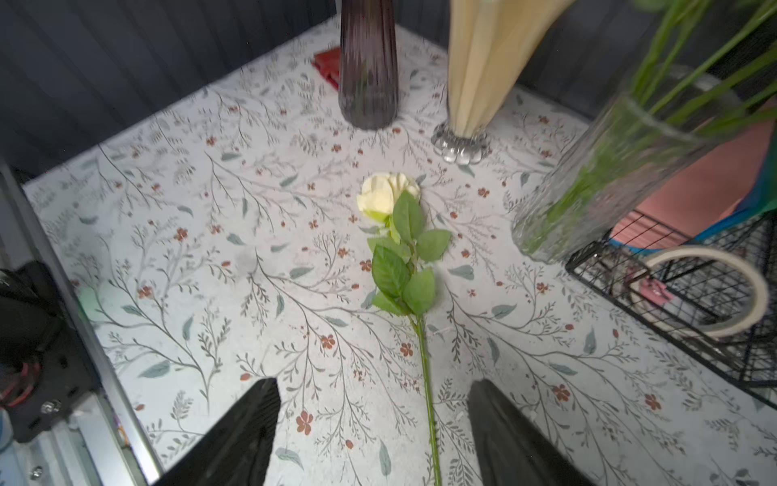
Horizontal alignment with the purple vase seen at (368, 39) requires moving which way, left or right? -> Left, no doubt.
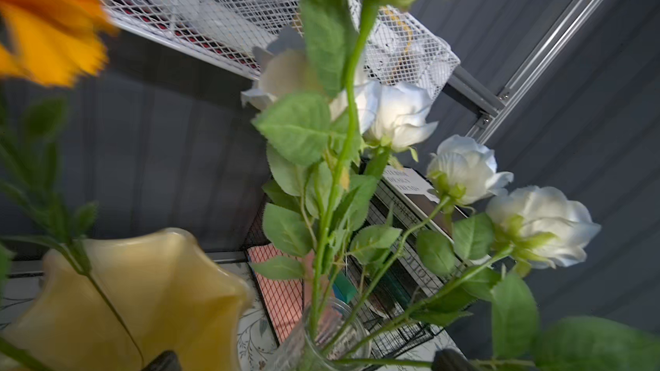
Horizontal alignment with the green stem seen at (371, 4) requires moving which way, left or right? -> Right, no doubt.
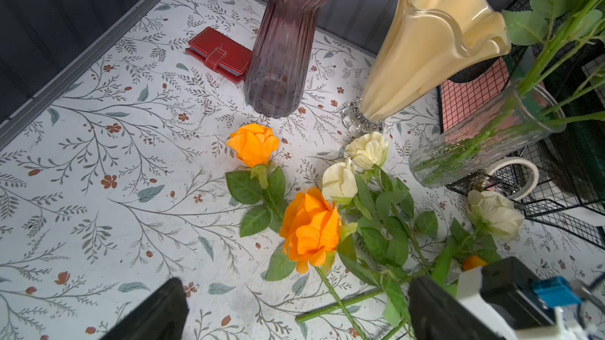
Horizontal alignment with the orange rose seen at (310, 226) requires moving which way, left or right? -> Right, no doubt.
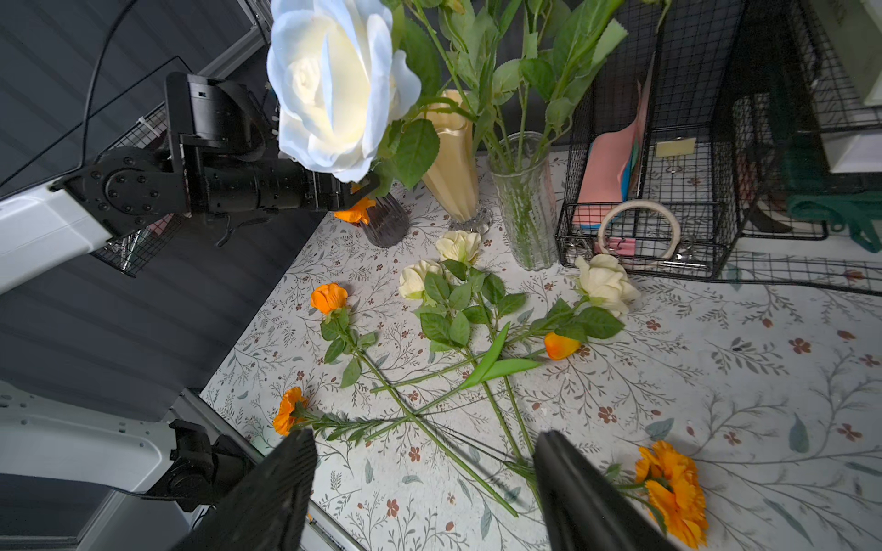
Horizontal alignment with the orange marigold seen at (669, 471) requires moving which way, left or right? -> Right, no doubt.
